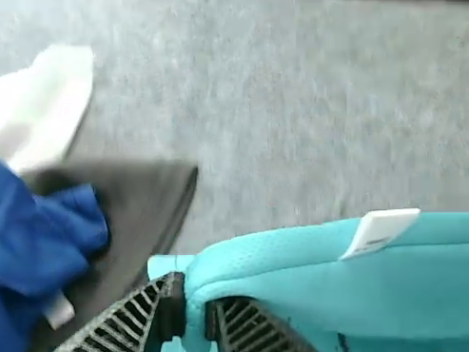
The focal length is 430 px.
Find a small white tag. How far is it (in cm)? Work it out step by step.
Position in the image: (60, 313)
Endpoints: (51, 304), (67, 321)
Size in the image = √((67 - 51)² + (321 - 304)²) = 23 px
Real size ≈ 1.3 cm
Distance = focal length · real size / size in the image = 430 · 1.3 / 23 = 24.3 cm
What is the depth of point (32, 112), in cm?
30.4
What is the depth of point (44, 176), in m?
0.253
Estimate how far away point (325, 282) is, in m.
0.126
